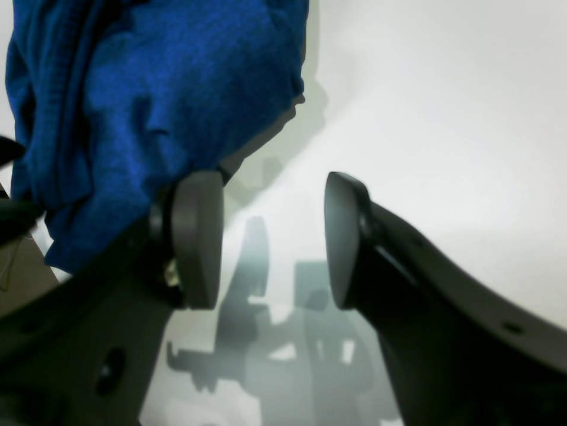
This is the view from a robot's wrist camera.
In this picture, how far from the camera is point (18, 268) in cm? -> approx. 138.3 centimeters
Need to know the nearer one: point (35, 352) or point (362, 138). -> point (35, 352)
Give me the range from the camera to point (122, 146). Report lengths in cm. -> approx. 15.5 centimeters
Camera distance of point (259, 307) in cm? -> approx. 17.5 centimeters
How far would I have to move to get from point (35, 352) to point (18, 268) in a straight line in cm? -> approx. 173.4 centimeters
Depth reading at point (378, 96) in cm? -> approx. 15.9 centimeters
